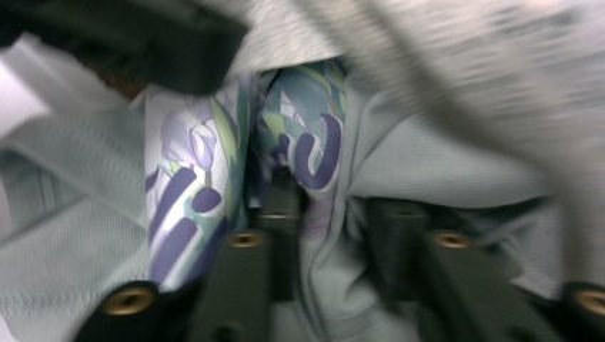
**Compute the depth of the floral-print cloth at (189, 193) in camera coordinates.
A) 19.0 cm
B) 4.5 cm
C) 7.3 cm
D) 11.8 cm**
C) 7.3 cm

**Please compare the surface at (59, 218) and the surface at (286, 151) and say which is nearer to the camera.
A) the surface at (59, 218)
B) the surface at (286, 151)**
B) the surface at (286, 151)

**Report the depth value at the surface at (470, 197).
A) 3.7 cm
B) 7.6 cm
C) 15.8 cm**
B) 7.6 cm

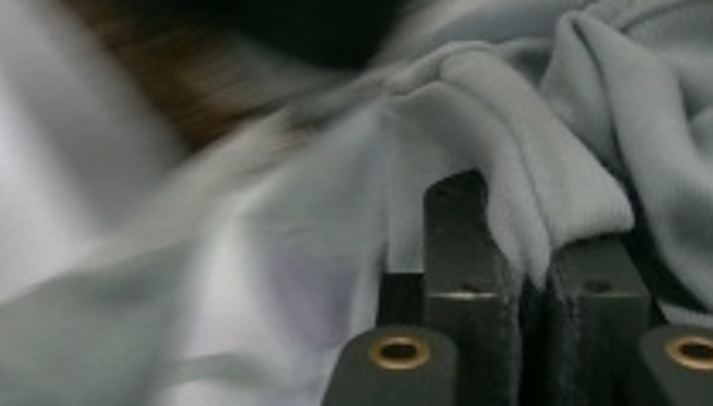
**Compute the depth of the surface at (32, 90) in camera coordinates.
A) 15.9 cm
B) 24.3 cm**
B) 24.3 cm

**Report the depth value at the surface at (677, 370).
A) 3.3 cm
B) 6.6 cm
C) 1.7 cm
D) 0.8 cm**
B) 6.6 cm

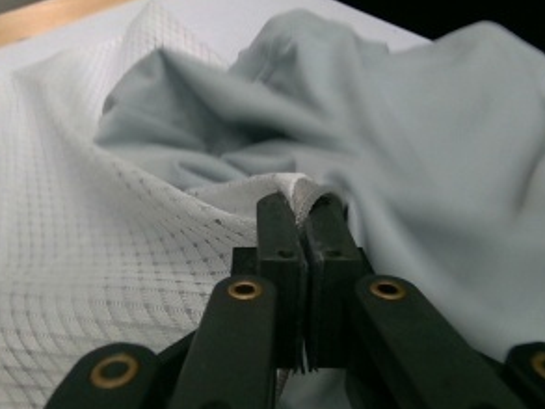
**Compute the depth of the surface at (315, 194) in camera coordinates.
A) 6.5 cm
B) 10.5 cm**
B) 10.5 cm

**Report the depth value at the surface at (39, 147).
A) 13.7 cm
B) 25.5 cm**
B) 25.5 cm

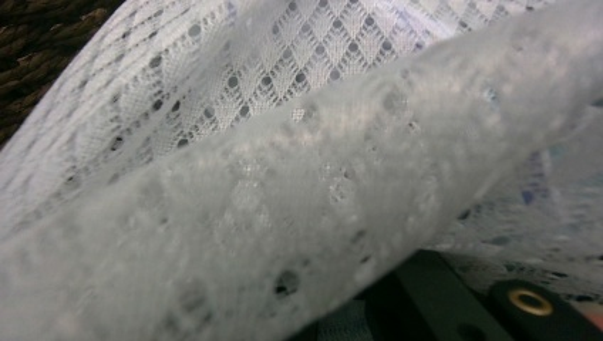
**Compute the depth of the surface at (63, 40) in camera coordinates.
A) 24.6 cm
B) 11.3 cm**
B) 11.3 cm

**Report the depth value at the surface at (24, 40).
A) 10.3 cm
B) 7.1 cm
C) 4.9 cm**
A) 10.3 cm

